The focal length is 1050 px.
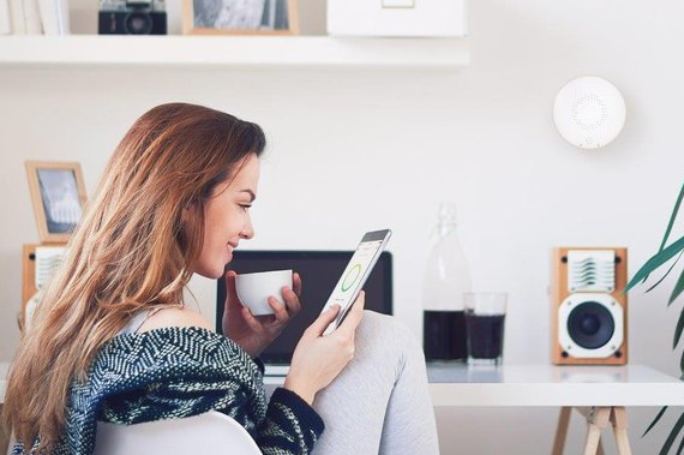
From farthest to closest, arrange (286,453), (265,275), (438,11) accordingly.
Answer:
(438,11) > (265,275) > (286,453)

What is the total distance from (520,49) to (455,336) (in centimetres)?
75

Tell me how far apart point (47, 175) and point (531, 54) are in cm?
118

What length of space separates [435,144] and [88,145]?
84 cm

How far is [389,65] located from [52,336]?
4.22 feet

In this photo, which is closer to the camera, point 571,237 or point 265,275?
point 265,275

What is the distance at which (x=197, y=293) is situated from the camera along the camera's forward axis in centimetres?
254

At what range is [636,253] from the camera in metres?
2.57

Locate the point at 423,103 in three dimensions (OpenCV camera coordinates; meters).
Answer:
(0.20, -0.30, 2.58)

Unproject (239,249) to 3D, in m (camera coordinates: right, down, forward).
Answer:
(-0.24, 0.05, 2.47)

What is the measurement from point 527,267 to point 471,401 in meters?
0.67

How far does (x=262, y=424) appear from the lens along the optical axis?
1360 mm

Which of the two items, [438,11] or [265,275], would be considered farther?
[438,11]

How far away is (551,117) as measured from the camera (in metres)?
2.58

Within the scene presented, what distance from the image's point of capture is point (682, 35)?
102 inches

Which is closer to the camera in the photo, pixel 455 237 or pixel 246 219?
pixel 246 219

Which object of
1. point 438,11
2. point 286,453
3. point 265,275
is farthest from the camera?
point 438,11

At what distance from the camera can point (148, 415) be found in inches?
47.7

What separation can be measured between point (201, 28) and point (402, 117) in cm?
54

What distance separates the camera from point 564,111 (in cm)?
252

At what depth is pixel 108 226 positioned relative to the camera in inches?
53.6

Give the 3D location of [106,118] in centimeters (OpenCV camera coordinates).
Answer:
(-57, -27, 257)

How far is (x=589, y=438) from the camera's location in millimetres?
2007
